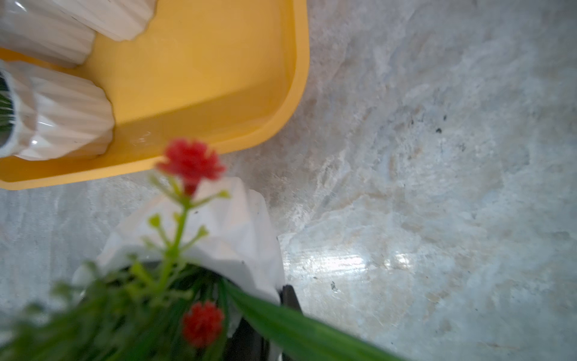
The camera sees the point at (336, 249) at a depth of 21 centimetres.
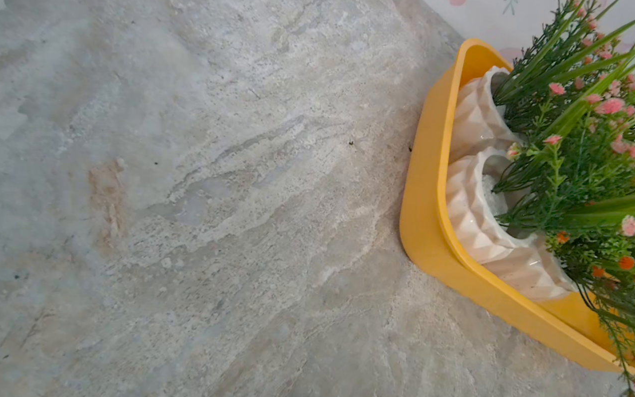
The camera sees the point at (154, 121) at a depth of 24 centimetres.
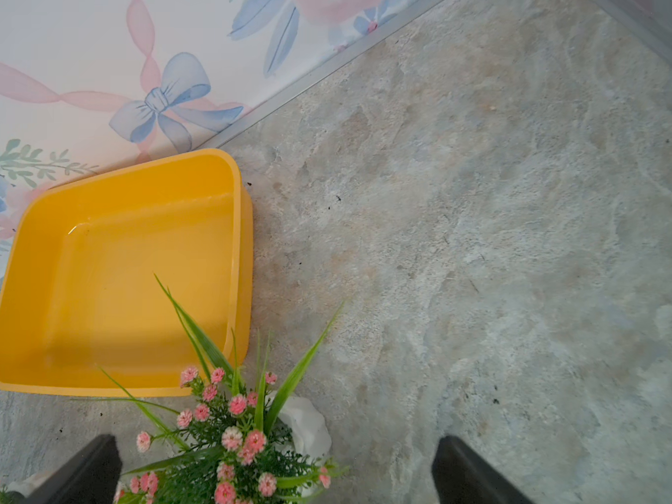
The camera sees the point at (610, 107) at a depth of 38 centimetres.
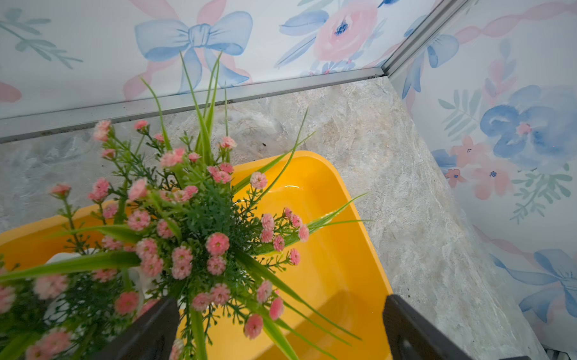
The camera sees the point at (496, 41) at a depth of 44 centimetres.
